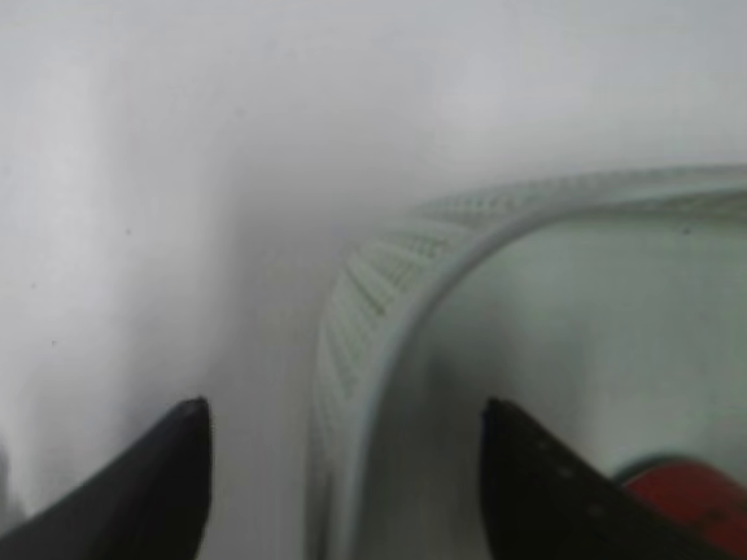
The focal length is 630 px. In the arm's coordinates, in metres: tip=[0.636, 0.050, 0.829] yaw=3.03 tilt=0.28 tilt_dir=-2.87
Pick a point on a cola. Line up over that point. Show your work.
Cola: pixel (697, 498)
Going straight down, the gripper lands at: (294, 356)
Offset right in the image ≈ 0.098 m
Offset up in the image ≈ -0.034 m
Image right, in the arm's axes = (cos(yaw), sin(yaw)) = (cos(3.03), sin(3.03)) = (-0.994, 0.111)
Image up, in the arm's axes = (-sin(yaw), cos(yaw)) = (-0.111, -0.994)
Move = offset right × image right + offset up × image up = 0.098 × (-0.994, 0.111) + (-0.034) × (-0.111, -0.994) = (-0.094, 0.045) m
Target = tip + move = (0.636, 0.050) + (-0.094, 0.045) = (0.542, 0.095) m
Length of the move = √((-0.094)² + 0.045²) = 0.104 m
Already lined up (within 0.02 m)? 0.104 ≥ 0.02, so no
